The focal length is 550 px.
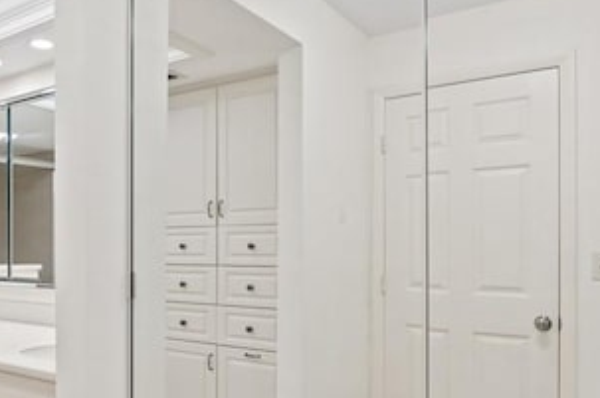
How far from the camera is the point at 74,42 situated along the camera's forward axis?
4.74 ft

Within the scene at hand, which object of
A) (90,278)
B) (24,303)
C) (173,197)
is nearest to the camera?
(90,278)

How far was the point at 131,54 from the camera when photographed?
159 cm

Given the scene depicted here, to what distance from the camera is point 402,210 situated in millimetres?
1673

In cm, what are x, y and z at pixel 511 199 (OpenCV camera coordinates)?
(59, 1, 175)

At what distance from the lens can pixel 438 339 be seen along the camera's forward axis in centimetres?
174

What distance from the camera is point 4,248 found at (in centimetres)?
284

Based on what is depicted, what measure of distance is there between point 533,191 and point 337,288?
62 cm

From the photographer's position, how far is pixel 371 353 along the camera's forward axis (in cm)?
168

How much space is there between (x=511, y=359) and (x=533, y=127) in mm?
678

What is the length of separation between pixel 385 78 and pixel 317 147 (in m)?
0.27

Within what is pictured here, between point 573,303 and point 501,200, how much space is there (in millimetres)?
347

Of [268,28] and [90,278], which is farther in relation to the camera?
[268,28]

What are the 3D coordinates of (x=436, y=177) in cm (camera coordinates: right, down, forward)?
(38, -6, 173)

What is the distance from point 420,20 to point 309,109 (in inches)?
15.1

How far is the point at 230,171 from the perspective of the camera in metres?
1.69

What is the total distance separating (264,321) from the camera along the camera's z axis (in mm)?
1671

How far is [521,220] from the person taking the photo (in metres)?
1.74

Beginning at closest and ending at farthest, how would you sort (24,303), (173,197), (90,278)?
1. (90,278)
2. (173,197)
3. (24,303)

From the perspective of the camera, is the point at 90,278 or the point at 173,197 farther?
the point at 173,197

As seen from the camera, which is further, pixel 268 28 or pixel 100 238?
pixel 268 28

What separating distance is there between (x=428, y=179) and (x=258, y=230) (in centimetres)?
51

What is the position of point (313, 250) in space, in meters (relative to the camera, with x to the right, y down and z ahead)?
(0.03, 0.16, 1.67)
